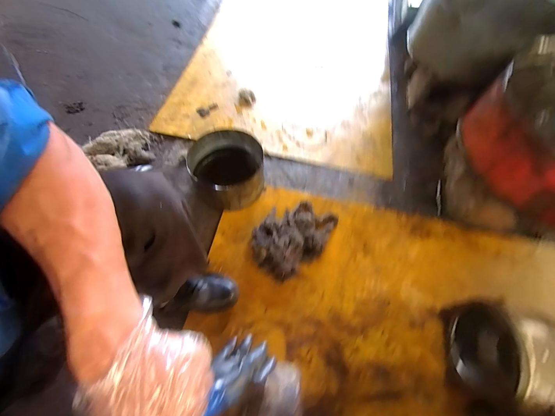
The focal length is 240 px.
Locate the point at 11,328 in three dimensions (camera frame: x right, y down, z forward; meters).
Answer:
(-0.261, 0.117, 0.238)

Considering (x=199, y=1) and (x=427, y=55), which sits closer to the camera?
(x=427, y=55)

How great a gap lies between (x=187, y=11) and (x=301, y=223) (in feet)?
4.17

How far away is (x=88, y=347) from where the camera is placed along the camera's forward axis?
20.4cm

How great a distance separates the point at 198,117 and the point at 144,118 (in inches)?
8.50

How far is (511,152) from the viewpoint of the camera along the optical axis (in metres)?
0.64

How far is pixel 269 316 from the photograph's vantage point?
0.71m

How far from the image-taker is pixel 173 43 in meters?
1.15

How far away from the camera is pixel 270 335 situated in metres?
0.69

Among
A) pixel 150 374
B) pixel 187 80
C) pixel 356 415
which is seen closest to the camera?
pixel 150 374

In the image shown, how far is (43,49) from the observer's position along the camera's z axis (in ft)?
3.32

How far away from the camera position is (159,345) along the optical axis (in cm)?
24.3

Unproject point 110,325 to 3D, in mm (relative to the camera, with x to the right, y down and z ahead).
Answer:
(-148, 105, 216)

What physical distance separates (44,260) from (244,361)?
0.996 feet

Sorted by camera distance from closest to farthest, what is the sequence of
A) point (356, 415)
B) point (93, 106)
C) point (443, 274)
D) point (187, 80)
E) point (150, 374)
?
point (150, 374), point (356, 415), point (443, 274), point (93, 106), point (187, 80)

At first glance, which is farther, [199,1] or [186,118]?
[199,1]

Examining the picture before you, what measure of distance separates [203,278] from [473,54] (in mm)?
1205

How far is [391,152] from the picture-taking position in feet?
3.32

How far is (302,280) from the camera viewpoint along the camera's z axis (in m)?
0.76

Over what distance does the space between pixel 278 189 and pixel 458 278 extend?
26.31 inches

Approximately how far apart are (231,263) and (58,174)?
1.878 ft

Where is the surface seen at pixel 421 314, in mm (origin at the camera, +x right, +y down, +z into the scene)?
(441, 327, 744)

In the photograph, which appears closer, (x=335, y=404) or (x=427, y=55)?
(x=335, y=404)
